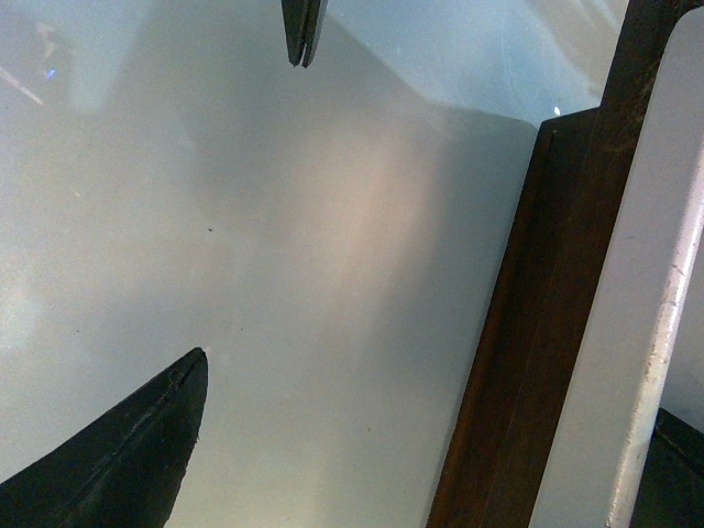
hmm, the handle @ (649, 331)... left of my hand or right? Right
